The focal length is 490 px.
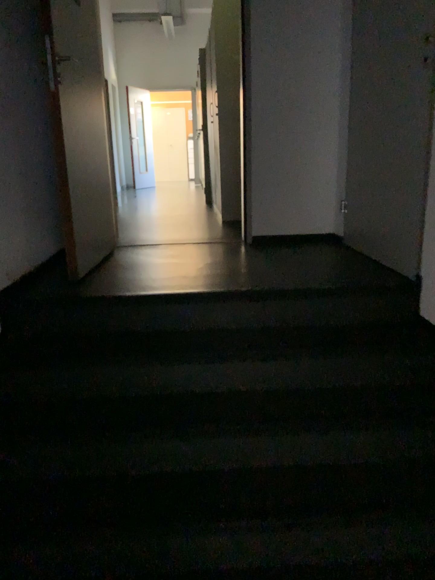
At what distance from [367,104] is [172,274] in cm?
141

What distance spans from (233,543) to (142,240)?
232 cm

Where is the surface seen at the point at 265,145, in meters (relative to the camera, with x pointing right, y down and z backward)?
(0.32, -0.91, -3.18)

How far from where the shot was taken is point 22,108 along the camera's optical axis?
7.95 feet

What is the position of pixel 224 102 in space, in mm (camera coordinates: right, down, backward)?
(70, -1651, -4418)

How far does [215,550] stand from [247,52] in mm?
2765

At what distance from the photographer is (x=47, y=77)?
2.85m

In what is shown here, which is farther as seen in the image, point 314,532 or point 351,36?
point 351,36

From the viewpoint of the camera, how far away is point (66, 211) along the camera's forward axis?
271 cm

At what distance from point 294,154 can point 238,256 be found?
85 centimetres

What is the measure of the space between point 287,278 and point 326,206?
1.15m

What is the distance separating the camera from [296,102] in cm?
314

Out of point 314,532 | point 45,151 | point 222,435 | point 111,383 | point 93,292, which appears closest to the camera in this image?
point 314,532

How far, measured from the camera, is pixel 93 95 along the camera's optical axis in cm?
249

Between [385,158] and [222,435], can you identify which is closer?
[222,435]

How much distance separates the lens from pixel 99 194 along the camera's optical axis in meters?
2.62

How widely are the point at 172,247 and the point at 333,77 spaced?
4.94 feet

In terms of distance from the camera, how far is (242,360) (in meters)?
1.98

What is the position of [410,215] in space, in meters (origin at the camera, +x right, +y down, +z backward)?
(0.87, -0.31, -2.19)

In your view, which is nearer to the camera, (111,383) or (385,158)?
(111,383)

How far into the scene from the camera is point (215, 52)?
4.50 m

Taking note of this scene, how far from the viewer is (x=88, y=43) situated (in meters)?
2.42

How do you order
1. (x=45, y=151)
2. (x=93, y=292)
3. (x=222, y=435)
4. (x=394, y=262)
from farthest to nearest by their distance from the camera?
(x=45, y=151)
(x=394, y=262)
(x=93, y=292)
(x=222, y=435)
